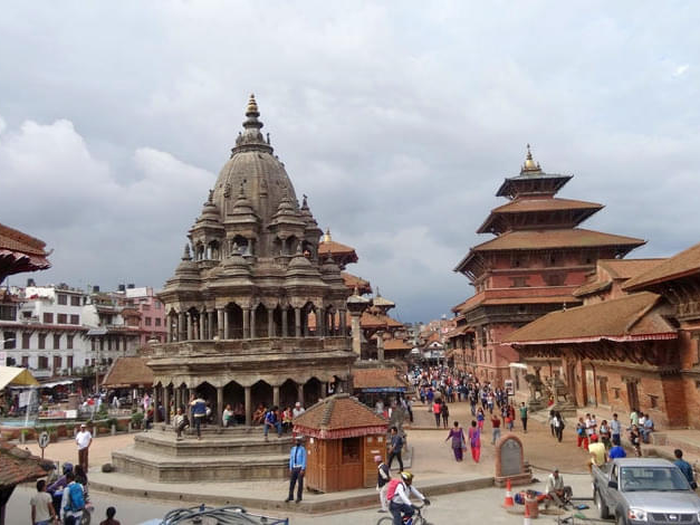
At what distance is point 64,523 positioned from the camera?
1242 centimetres

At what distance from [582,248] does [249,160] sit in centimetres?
3062

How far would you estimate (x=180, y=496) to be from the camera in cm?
1846

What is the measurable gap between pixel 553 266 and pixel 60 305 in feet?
153

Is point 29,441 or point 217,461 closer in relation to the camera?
point 217,461

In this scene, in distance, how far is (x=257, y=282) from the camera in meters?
25.6

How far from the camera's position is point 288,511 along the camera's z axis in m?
16.2

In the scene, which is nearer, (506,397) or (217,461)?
(217,461)

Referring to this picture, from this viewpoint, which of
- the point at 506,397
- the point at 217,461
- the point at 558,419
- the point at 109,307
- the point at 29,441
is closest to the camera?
the point at 217,461

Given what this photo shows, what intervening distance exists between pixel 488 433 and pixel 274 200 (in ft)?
51.6

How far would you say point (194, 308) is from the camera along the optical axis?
2620cm

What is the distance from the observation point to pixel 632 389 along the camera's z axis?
2537cm

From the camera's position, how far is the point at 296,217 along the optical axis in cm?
2806

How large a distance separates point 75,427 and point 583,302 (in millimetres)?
35103

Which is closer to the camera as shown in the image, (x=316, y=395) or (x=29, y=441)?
(x=316, y=395)

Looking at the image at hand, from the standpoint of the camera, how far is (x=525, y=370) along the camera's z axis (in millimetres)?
42722

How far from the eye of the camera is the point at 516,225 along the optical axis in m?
52.2

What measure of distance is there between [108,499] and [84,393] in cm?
4132

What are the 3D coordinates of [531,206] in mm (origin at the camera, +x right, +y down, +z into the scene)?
(15951, -4942, 51839)

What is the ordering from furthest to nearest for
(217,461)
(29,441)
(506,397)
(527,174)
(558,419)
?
(527,174) > (506,397) > (29,441) > (558,419) > (217,461)

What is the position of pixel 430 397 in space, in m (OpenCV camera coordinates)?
(5.46, 9.13, 40.22)

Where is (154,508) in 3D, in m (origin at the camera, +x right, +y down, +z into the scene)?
(-5.73, 7.22, 17.49)

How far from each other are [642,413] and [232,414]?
16361 mm
